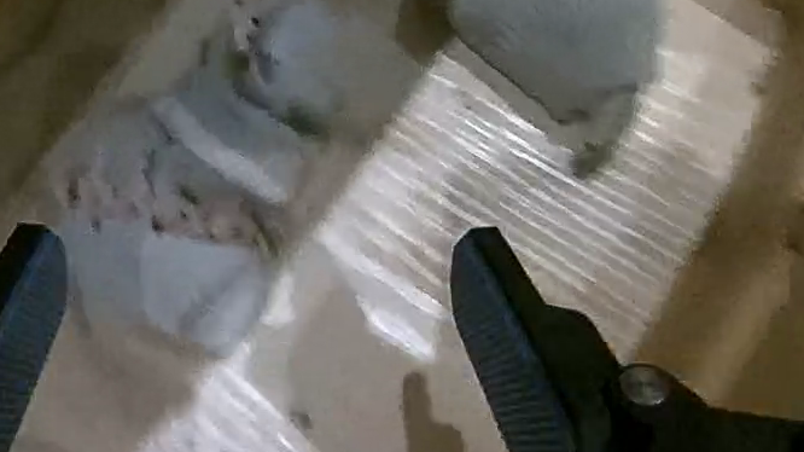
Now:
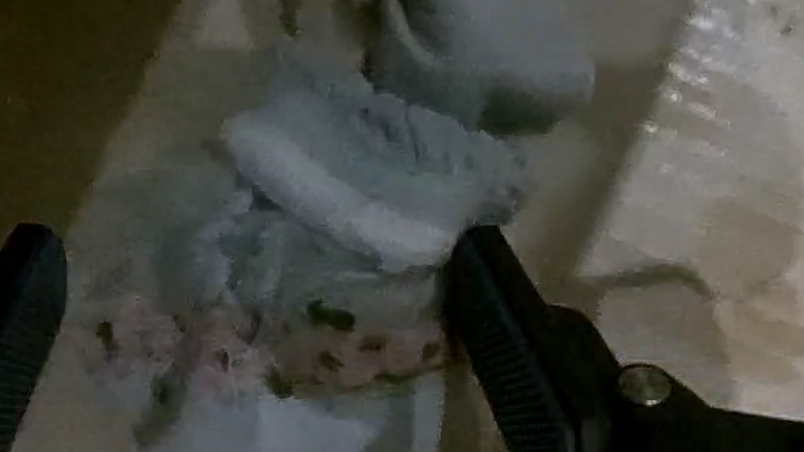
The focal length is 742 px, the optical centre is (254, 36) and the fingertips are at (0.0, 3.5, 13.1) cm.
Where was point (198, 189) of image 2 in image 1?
[132, 127]
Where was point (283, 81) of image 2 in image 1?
[189, 86]
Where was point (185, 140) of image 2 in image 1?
[126, 104]
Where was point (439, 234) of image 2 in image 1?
[251, 169]
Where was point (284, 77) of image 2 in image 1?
[191, 84]
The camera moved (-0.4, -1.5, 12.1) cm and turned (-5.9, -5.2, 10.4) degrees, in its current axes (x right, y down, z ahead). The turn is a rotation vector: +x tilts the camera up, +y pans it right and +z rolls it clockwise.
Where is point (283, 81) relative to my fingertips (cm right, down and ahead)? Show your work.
In image 1: (189, 86)
Lens distortion: small
Corrected for the turn = (189, 86) rotated by (5.9, 5.2, -10.4) degrees = (259, 15)
Parallax in y = 15 − 81 = -66 px
Pixels from centre = 15 − 36 = -21 px
Depth = (focal length × move down − pixels from centre × move ahead) ÷ parallax = (742 × (-1.5) − (-21) × 12.1) ÷ (-66) = (-1113 − (-254.1)) ÷ (-66) = -858.9 ÷ (-66) = 13.0 cm
Right of the camera = (x − centre x) × depth ÷ focal length = (283 − 254) × 13.0 ÷ 742 = 0.5 cm
Down from the camera = (y − centre y) × depth ÷ focal length = (81 − 36) × 13.0 ÷ 742 = 0.8 cm
From the fingertips = (right, down, depth) − fingertips = (0.5, 0.8, 13.0) − (0.0, 3.5, 13.1) = (0.5, -2.7, -0.1) cm
Is that point where the fingertips would close? no
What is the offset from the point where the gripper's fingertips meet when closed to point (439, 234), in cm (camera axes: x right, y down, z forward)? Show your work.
In image 1: (251, 169)
Lens distortion: small
Corrected for the turn = (251, 169) rotated by (5.9, 5.2, -10.4) degrees = (335, 84)
Parallax in y = 84 − 234 = -150 px
Pixels from centre = 84 − 36 = 48 px
Depth = (focal length × move down − pixels from centre × move ahead) ÷ parallax = (742 × (-1.5) − 48 × 12.1) ÷ (-150) = (-1113 − 580.8) ÷ (-150) = -1693.8 ÷ (-150) = 11.3 cm
Right of the camera ≈ 3.0 cm
Down from the camera ≈ 3.2 cm
From the fingertips = (right, down, depth) − fingertips = (3.0, 3.2, 11.3) − (0.0, 3.5, 13.1) = (3.0, -0.3, -1.8) cm
Is that point where the fingertips would close? maybe
